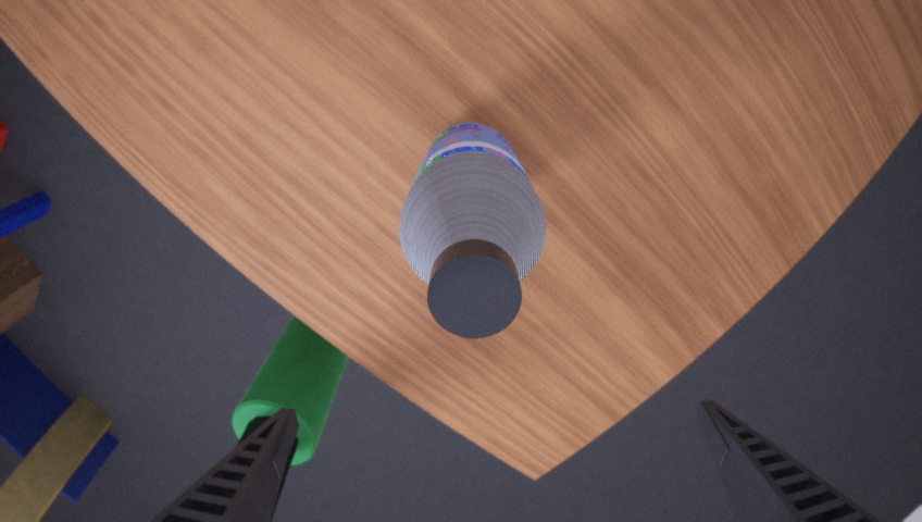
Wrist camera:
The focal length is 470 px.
[request] Along the approach axis, how far is point (165, 178) ahead of the jaws (centimeters)? Round it. Number only.
[reply] 26
[request] Give the along-axis distance from the fingertip plane to point (142, 87). Use centimeters. Round it. Number only.
[reply] 26
[request] For a straight-on approach to point (142, 87), what lateral and vertical repositioning does the gripper need first (centimeters)? Round it. Number only. Use signs: + is right and down.
[reply] -27, -8
[request] How far must you still advance to be level with the bottle at (473, 211) (centimeters)? Round it. Number only.
[reply] 8
[request] So is point (737, 204) left of the fingers, or right of them?
[reply] right
